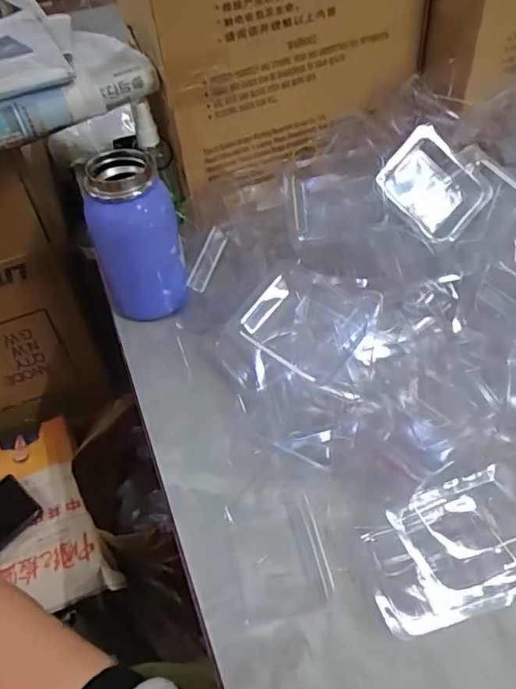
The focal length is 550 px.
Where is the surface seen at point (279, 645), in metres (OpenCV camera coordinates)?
(0.013, 0.181, 0.331)

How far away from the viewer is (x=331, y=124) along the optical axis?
608 mm

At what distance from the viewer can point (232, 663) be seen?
326 mm

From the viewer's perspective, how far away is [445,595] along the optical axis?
329 mm

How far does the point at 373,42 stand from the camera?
0.560 metres

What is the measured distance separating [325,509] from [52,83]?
416 mm

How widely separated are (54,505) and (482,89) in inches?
27.56

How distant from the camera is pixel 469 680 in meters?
0.305

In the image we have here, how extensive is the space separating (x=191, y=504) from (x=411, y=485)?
0.525ft

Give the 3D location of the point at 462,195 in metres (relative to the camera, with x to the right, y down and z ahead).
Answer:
(0.186, -0.136, 0.499)

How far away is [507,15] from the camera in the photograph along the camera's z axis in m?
0.522

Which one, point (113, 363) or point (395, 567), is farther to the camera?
point (113, 363)

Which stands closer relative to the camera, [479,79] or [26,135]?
[26,135]

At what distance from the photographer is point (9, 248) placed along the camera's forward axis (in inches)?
24.54

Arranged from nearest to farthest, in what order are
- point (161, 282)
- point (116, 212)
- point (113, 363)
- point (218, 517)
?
1. point (218, 517)
2. point (116, 212)
3. point (161, 282)
4. point (113, 363)

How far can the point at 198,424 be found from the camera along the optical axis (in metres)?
0.438

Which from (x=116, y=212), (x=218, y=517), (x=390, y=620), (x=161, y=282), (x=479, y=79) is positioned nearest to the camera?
(x=390, y=620)

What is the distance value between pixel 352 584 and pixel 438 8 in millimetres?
543

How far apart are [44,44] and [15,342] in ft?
1.177

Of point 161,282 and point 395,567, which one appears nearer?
point 395,567

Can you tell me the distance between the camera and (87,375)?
0.790m

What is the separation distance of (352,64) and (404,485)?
429 mm

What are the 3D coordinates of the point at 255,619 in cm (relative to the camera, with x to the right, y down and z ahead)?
(-0.1, 17.0, 34.1)
